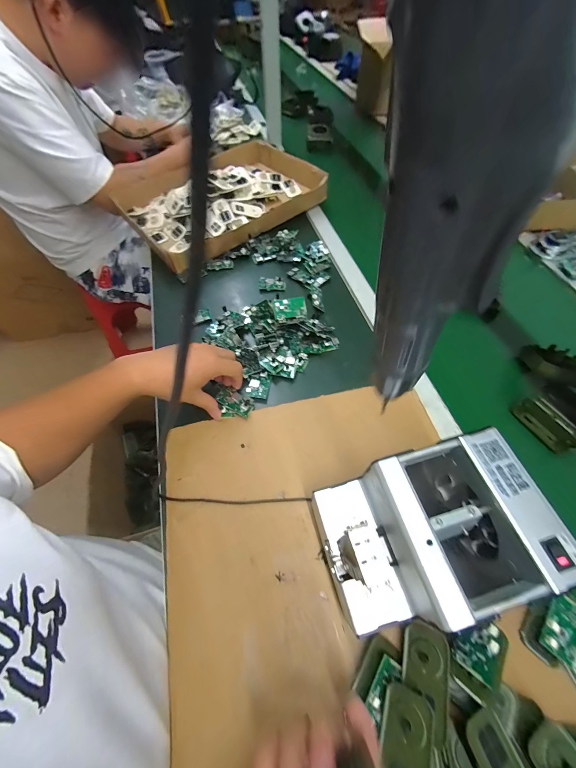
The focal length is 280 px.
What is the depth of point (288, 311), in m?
0.484
